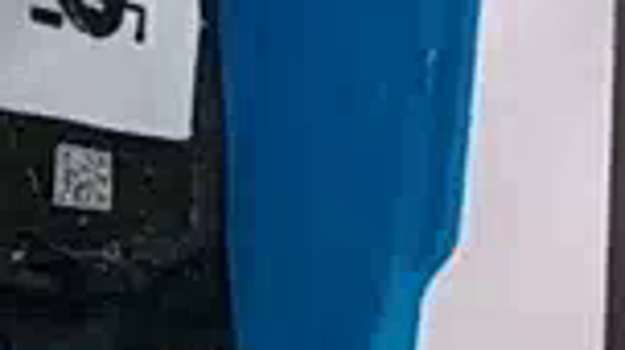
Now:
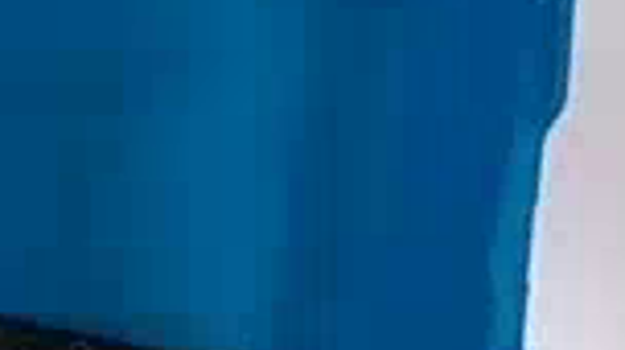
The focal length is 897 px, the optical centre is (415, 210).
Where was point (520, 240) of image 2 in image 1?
out of view
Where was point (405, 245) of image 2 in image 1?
out of view
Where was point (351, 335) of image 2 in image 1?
out of view
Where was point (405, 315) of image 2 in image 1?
out of view
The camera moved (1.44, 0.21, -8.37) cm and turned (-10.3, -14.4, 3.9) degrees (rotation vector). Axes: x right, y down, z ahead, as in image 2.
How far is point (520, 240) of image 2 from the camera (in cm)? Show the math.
Match in image 1: out of view, so can't triangulate
Estimated depth ≈ 29.0 cm
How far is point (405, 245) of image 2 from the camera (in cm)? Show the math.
Match in image 1: out of view, so can't triangulate
Estimated depth ≈ 31.6 cm
